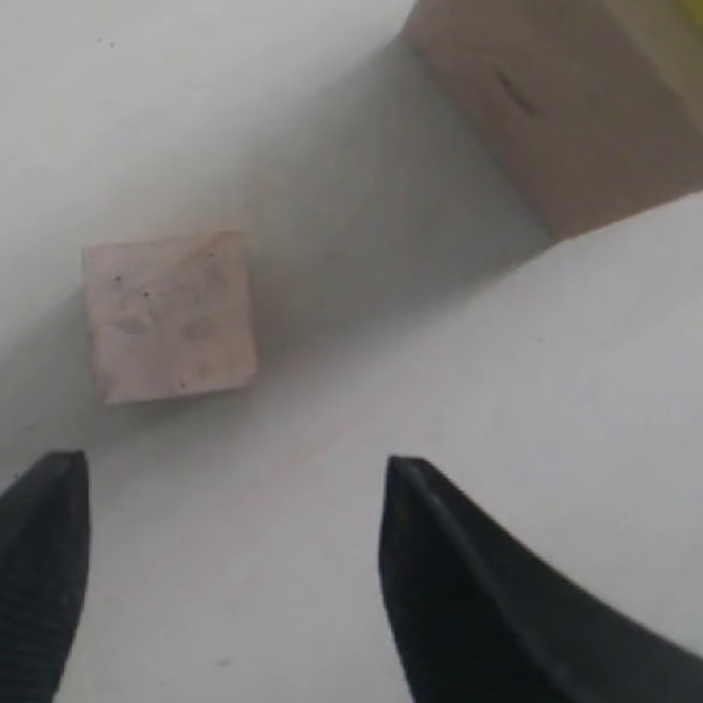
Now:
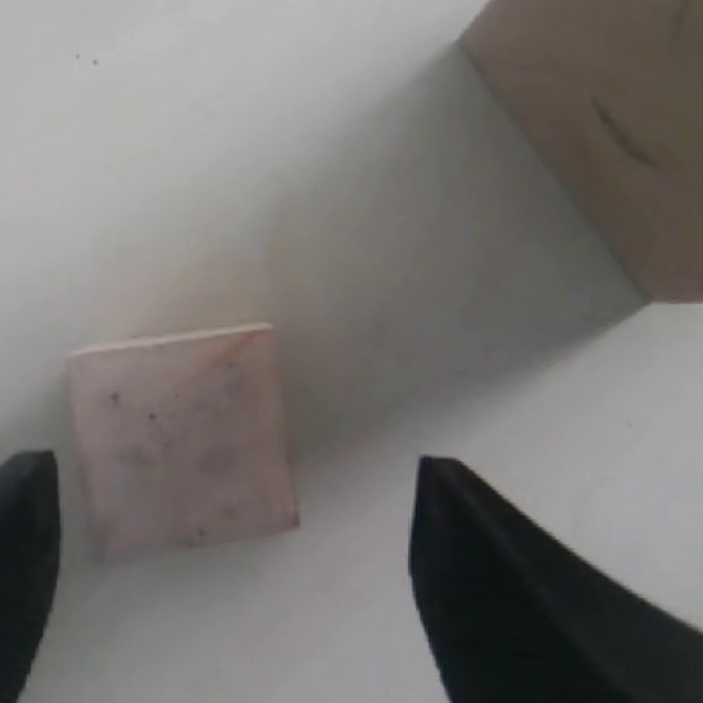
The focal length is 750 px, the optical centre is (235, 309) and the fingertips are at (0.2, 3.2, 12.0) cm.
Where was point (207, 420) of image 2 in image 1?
[189, 298]
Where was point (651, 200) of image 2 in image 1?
[542, 145]
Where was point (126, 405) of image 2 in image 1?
[126, 285]
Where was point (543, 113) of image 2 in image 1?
[463, 86]
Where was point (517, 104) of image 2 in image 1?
[446, 81]
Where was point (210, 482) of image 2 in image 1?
[190, 346]
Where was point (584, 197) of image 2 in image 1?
[499, 155]
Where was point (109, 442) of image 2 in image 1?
[112, 313]
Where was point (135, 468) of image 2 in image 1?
[132, 334]
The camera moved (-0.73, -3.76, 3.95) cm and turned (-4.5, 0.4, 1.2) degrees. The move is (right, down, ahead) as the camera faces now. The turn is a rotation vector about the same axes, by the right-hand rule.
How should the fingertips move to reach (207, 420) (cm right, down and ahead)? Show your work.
Match in image 1: (189, 298)
Lens distortion: small
With the camera's turn undone = (189, 298) rotated by (4.5, -0.4, -1.2) degrees = (183, 240)
Parallax in y = 240 - 420 = -180 px
Pixels from centre = 240 - 309 = -69 px
Depth = (focal length × move down - pixels from centre × move ahead) / parallax = (750 × (-3.76) - (-69) × 3.95) / (-180) = (-2820 - (-272.55)) / (-180) = -2547.45 / (-180) = 14.2 cm
Right of the camera = (x - centre x) × depth / focal length = (207 - 235) × 14.2 / 750 = -0.5 cm
Down from the camera = (y - centre y) × depth / focal length = (420 - 309) × 14.2 / 750 = 2.1 cm
From the fingertips = (right, down, depth) - fingertips = (-0.5, 2.1, 14.2) - (0.2, 3.2, 12.0) = (-0.7, -1.1, 2.2) cm
Between the fingers? no
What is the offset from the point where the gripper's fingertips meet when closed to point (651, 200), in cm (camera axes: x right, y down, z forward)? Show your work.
Match in image 1: (542, 145)
Lens distortion: small
With the camera's turn undone = (542, 145) rotated by (4.5, -0.4, -1.2) degrees = (538, 76)
Parallax in y = 76 - 200 = -124 px
Pixels from centre = 76 - 309 = -233 px
Depth = (focal length × move down - pixels from centre × move ahead) / parallax = (750 × (-3.76) - (-233) × 3.95) / (-124) = (-2820 - (-920.35)) / (-124) = -1899.65 / (-124) = 15.3 cm
Right of the camera = (x - centre x) × depth / focal length = (651 - 235) × 15.3 / 750 = 8.5 cm
Down from the camera = (y - centre y) × depth / focal length = (200 - 309) × 15.3 / 750 = -2.2 cm
From the fingertips = (right, down, depth) - fingertips = (8.5, -2.2, 15.3) - (0.2, 3.2, 12.0) = (8.3, -5.4, 3.3) cm
Between the fingers? no
